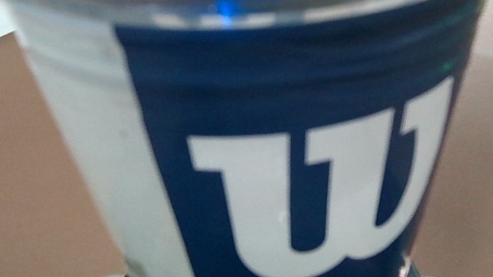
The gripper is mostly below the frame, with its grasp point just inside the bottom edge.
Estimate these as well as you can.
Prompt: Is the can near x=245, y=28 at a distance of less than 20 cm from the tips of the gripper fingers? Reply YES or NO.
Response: YES

